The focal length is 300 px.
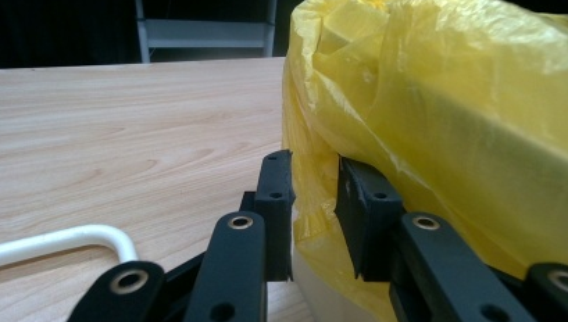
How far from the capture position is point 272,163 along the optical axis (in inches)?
3.86

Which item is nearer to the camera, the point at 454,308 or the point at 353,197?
the point at 454,308

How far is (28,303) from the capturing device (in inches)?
6.10

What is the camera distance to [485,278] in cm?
5.3

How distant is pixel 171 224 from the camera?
0.681ft

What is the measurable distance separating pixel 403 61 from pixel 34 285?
209 millimetres

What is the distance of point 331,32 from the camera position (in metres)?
0.103

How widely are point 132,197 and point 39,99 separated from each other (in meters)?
0.193

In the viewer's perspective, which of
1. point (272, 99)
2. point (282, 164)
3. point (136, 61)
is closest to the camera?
point (282, 164)

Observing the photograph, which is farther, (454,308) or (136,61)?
(136,61)

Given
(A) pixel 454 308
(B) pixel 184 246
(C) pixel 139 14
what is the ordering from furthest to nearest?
(C) pixel 139 14, (B) pixel 184 246, (A) pixel 454 308

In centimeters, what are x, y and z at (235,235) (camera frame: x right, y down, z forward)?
(-1.0, 1.6, 6.5)

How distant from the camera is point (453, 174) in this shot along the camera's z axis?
0.083m

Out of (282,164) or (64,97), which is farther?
(64,97)

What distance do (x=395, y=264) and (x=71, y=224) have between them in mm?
208

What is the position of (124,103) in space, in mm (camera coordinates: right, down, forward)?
(-175, -63, 330)

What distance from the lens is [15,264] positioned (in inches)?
6.70

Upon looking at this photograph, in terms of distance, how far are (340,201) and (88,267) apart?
16.1 cm

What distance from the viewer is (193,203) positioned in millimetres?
226

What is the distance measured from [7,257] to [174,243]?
0.085 meters

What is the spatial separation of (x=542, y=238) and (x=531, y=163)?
0.76 inches

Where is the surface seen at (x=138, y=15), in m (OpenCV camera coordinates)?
(-0.719, -0.715, 1.477)

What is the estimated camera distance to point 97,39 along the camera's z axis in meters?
1.637
